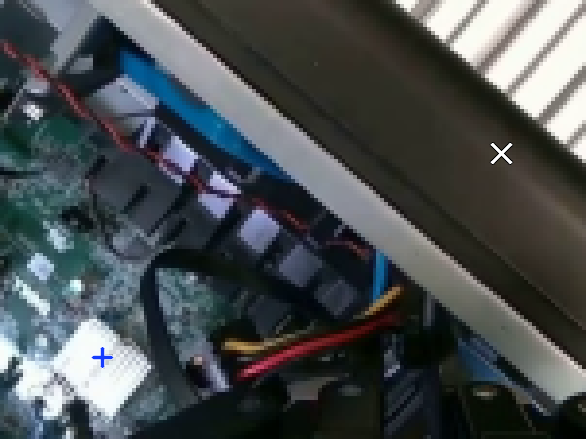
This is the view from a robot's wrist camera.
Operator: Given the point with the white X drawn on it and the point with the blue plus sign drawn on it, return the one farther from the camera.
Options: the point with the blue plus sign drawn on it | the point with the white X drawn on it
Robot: the point with the blue plus sign drawn on it
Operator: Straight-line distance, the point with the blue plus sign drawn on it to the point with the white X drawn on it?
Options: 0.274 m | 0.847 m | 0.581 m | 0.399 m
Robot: 0.274 m
